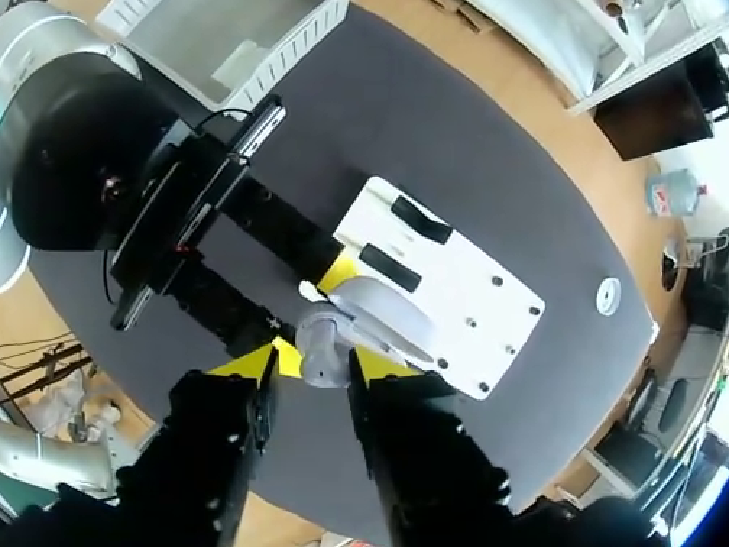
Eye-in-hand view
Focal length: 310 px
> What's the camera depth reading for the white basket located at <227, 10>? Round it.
roughly 29 cm
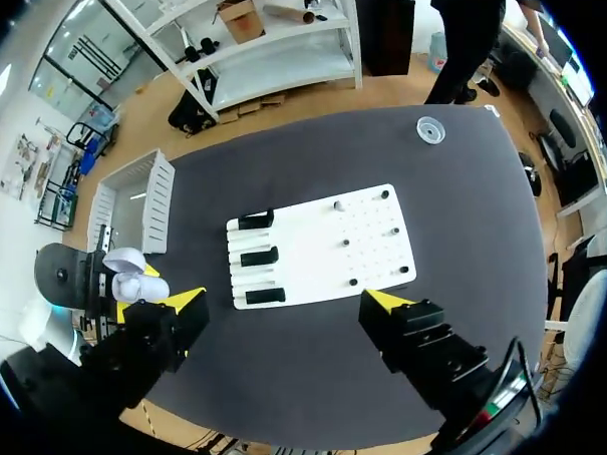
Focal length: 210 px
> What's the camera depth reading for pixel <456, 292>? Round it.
roughly 27 cm
